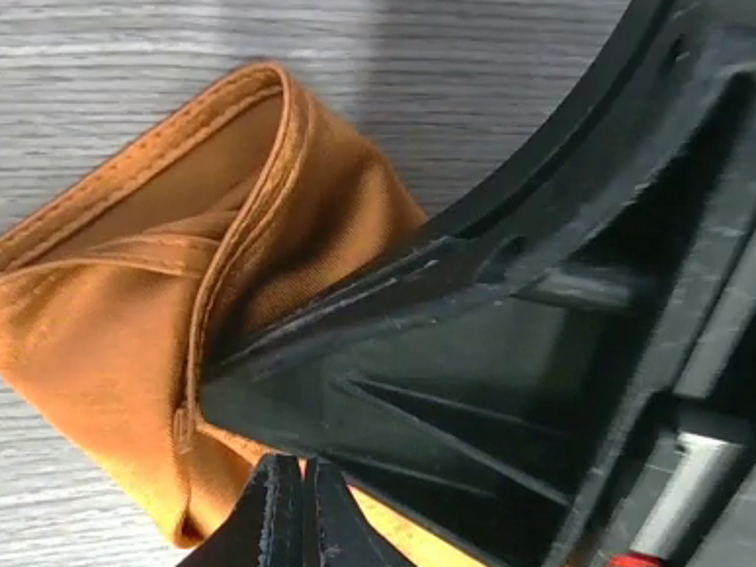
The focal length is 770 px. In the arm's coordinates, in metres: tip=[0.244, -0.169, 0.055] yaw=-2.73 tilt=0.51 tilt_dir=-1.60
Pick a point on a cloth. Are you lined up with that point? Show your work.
Cloth: at (251, 200)
Where the gripper would land: (259, 386)
Gap right in the picture ≈ -0.005 m
Gap up in the picture ≈ 0.049 m
Picture right, in the arm's axes = (cos(yaw), sin(yaw)) = (cos(-2.73), sin(-2.73)) = (-0.916, -0.400)
Picture up, in the arm's axes = (-sin(yaw), cos(yaw)) = (0.400, -0.916)
Move = gap right × picture right + gap up × picture up = -0.005 × (-0.916, -0.400) + 0.049 × (0.400, -0.916) = (0.024, -0.043) m
Target = tip + move = (0.244, -0.169) + (0.024, -0.043) = (0.268, -0.212) m
Distance to move = √(0.024² + (-0.043)²) = 0.049 m
Lined up (within 0.02 m)? 0.049 ≥ 0.02, so no
